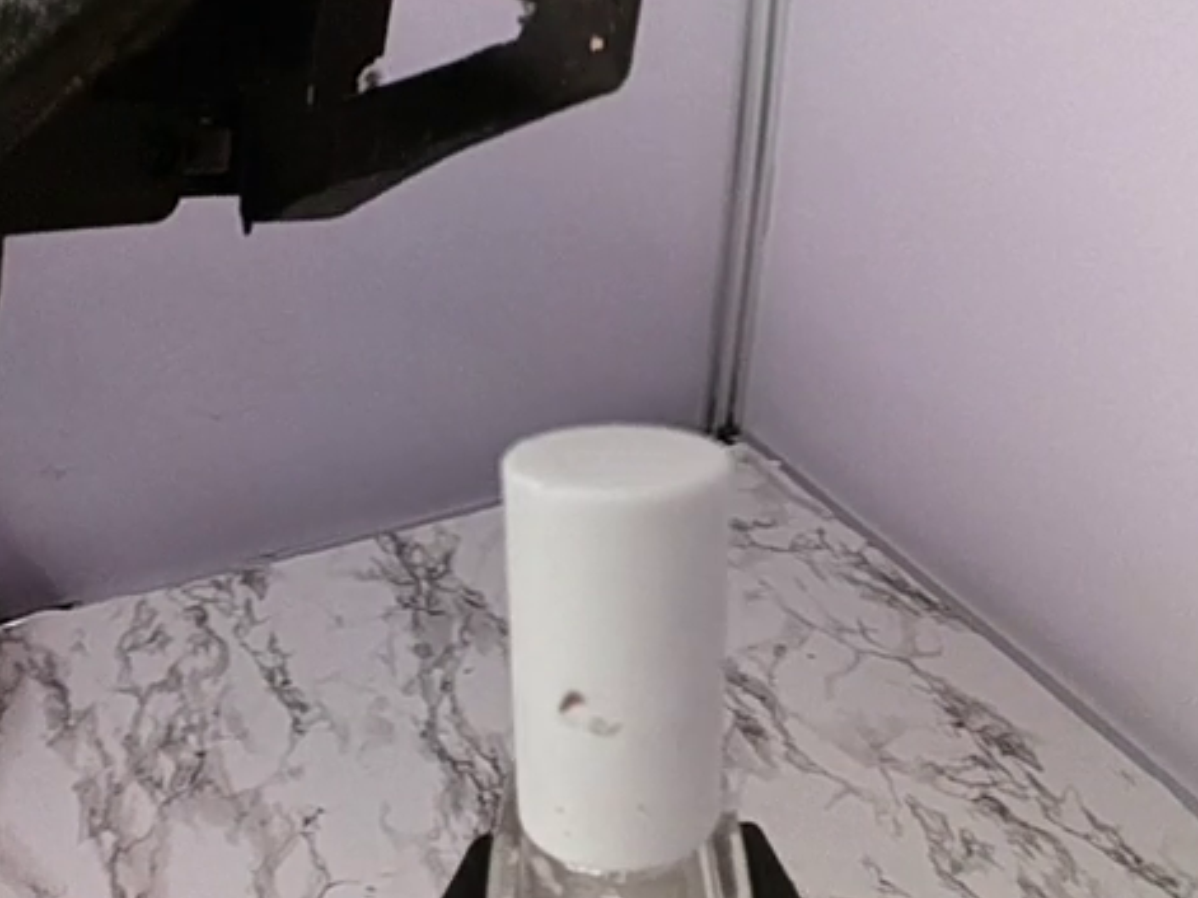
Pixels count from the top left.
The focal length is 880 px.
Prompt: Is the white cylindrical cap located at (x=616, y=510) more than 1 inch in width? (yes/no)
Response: no

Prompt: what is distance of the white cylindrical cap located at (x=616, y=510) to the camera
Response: 2.1 inches

